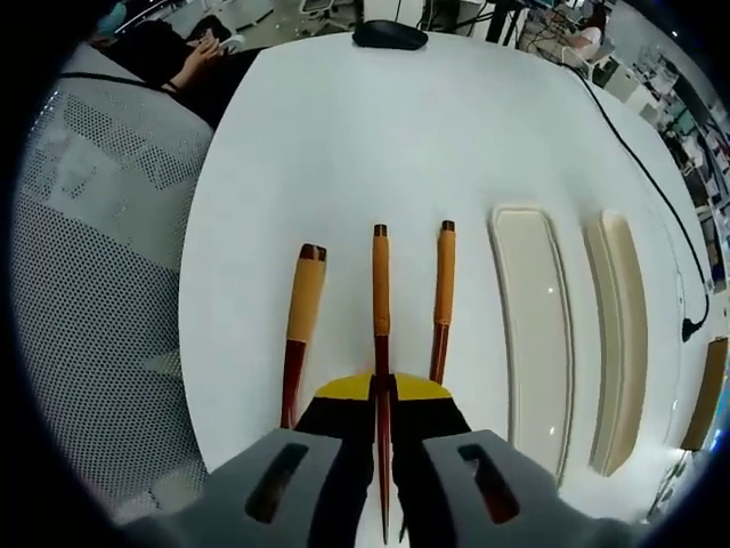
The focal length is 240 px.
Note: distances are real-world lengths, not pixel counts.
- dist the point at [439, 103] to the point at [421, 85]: 4 cm.
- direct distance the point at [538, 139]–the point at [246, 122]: 28 cm.
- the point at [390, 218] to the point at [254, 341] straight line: 11 cm.
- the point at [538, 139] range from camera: 17 cm.
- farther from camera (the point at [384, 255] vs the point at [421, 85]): The point at [421, 85].
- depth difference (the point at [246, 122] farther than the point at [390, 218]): 3 cm.
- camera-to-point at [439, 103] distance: 18 cm.
